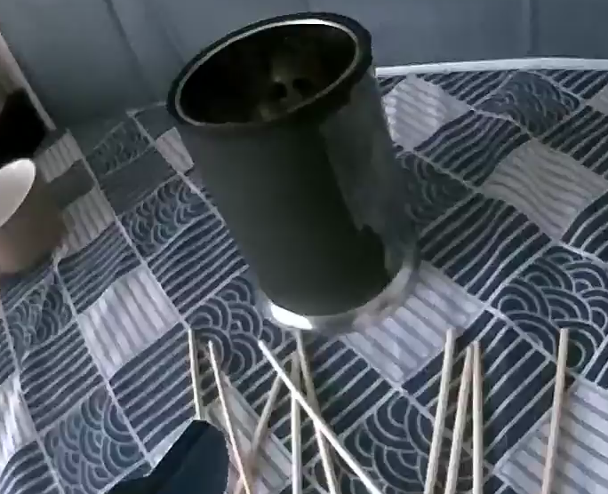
(1) How much distance separates the camera from the spot at pixel column 186, row 229? (in centimeters) Digits only.
Solution: 45.5
(2) How much distance separates the camera from the spot at pixel column 516, row 68? (in centimeters) Digits only.
Solution: 47.4
(3) How much distance separates the camera from the spot at pixel column 440, row 446? (in centimeters) Digits only.
Solution: 27.8
(4) How much distance separates the camera from the spot at pixel column 4, row 209? (in centimeters) Digits only.
Solution: 49.6
(5) How much distance separates the camera from the spot at pixel column 388, row 331? (in centimeters) Digits only.
Solution: 33.8
(6) How much distance separates the camera from the spot at pixel column 473, row 74? (in centimeters) Digits only.
Solution: 48.5
(7) How far is it from the spot at pixel column 4, row 209 over to the spot at pixel column 388, row 331? (in centimeters) Digits only.
Solution: 40.6
(8) Please estimate how far the spot at pixel column 473, row 74 lies from the spot at pixel column 22, row 235. (in centimeters) Digits only.
Solution: 44.6
